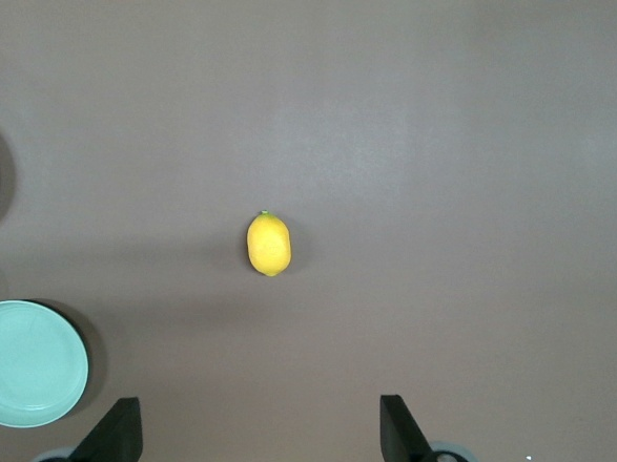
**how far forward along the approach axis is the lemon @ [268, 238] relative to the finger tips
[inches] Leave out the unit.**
15.5

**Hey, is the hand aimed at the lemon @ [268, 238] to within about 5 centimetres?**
yes

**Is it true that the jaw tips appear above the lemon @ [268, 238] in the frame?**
no

